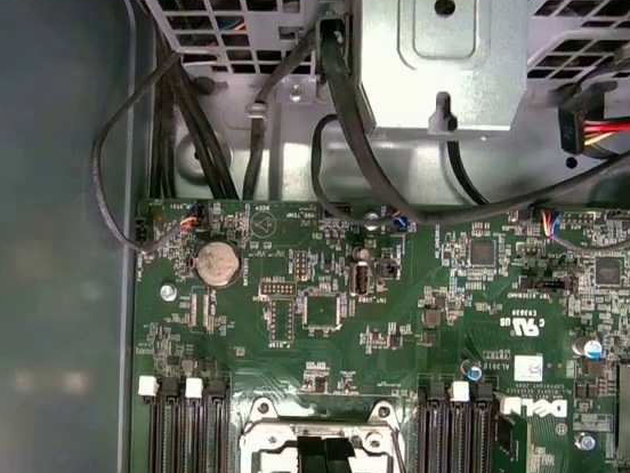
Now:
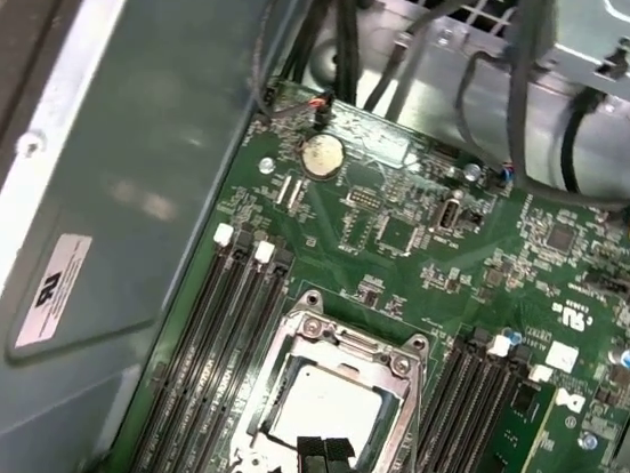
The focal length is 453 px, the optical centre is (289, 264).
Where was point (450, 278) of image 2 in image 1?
[390, 334]
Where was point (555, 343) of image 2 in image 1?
[516, 357]
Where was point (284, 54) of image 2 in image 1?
[147, 170]
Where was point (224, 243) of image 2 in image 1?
[152, 394]
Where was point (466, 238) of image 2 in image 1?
[390, 288]
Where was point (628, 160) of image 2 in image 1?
[520, 145]
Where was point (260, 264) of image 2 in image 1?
[196, 399]
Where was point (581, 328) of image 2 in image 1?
[536, 333]
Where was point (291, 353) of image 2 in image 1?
[262, 472]
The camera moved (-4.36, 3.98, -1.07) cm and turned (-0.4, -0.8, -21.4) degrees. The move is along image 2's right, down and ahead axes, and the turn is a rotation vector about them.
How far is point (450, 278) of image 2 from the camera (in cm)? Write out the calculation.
In image 1: (390, 334)
Lens distortion: small
With the camera's turn undone = (390, 334) rotated by (0.4, 0.8, 21.4) degrees = (364, 364)
Disparity in x = 364 - 450 = -86 px
Pixels from centre = 364 - 289 = 75 px
Depth = (focal length × move right - pixels from centre × move ahead) / disparity = (453 × (-4.36) - 75 × (-1.07)) / (-86) = (-1975.08 - (-80.25)) / (-86) = -1894.83 / (-86) = 22.0 cm
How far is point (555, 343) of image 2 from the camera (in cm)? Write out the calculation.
In image 1: (516, 357)
Lens distortion: small
With the camera's turn undone = (516, 357) rotated by (0.4, 0.8, 21.4) degrees = (474, 432)
Disparity in y = 432 - 343 = 89 px
Pixels from centre = 432 - 264 = 168 px
Depth = (focal length × move down - pixels from centre × move ahead) / disparity = (453 × 3.98 - 168 × (-1.07)) / 89 = (1802.94 - (-179.76)) / 89 = 1982.7 / 89 = 22.3 cm
